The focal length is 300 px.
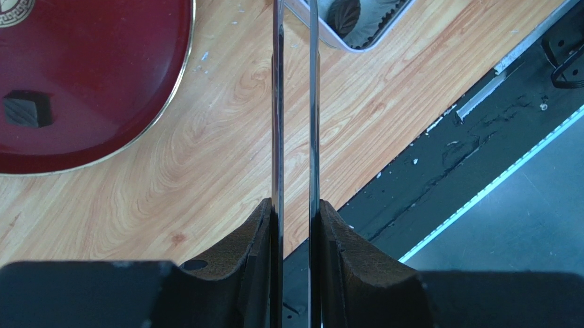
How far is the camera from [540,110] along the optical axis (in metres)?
0.326

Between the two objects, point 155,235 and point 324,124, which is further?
point 155,235

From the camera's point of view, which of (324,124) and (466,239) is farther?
(466,239)

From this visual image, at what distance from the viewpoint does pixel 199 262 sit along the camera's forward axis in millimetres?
74

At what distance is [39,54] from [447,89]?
36.8 cm

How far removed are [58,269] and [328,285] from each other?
77 mm

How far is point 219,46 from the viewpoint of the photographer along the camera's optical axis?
0.265 m

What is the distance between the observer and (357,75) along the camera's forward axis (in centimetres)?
29.1

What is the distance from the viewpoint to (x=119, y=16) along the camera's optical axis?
9.59 inches

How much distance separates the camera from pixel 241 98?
285 millimetres

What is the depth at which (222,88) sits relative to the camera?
280mm

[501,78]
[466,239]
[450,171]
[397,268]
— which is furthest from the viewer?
[466,239]

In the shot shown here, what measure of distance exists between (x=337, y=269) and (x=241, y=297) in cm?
2.7

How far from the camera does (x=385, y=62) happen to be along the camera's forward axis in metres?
0.289

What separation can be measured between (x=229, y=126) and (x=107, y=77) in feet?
0.358

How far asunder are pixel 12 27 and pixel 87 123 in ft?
0.273

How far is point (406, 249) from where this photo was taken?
0.384 meters

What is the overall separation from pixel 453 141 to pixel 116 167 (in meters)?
0.352

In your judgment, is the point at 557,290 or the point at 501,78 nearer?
the point at 557,290

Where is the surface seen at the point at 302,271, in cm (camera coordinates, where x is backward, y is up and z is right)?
(-38.0, -13.6, 1.4)

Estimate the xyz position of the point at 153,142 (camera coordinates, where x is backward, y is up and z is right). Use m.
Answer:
(-0.292, 0.020, -0.132)

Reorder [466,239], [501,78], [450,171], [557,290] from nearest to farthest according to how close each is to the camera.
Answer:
[557,290], [501,78], [450,171], [466,239]

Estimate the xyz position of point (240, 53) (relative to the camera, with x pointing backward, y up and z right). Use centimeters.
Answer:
(-26.9, 9.8, -4.5)
